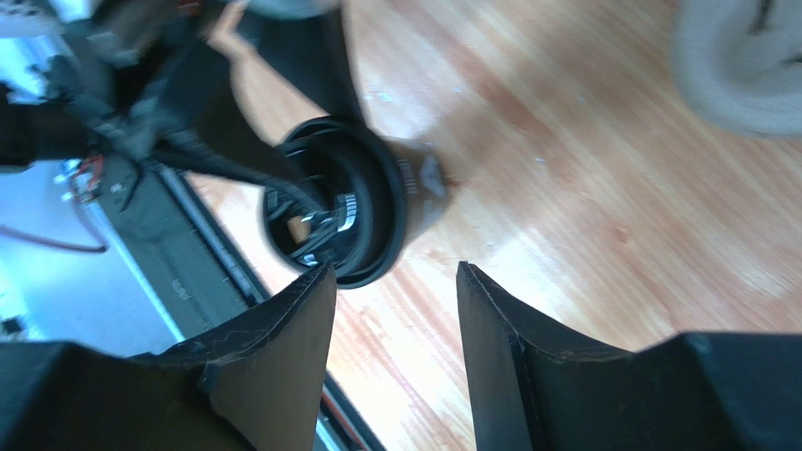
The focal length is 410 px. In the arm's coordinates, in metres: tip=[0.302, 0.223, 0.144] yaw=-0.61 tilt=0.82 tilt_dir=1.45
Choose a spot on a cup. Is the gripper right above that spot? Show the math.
Cup: pixel (348, 207)
Where the gripper would land: (488, 217)
Error right in the picture: about -0.037 m
Error up in the picture: about 0.018 m
Picture right, in the arm's axes = (cos(yaw), sin(yaw)) = (cos(-0.61), sin(-0.61)) = (0.820, -0.573)
Picture up, in the arm's axes = (-sin(yaw), cos(yaw)) = (0.573, 0.820)
Move = error right * picture right + error up * picture up = -0.037 * (0.820, -0.573) + 0.018 * (0.573, 0.820) = (-0.020, 0.036) m
Goal = tip + move = (0.302, 0.223) + (-0.020, 0.036) = (0.282, 0.259) m
Length of the move = sqrt((-0.020)^2 + 0.036^2) = 0.041 m
Lined up (within 0.02 m)? 0.041 >= 0.02, so no
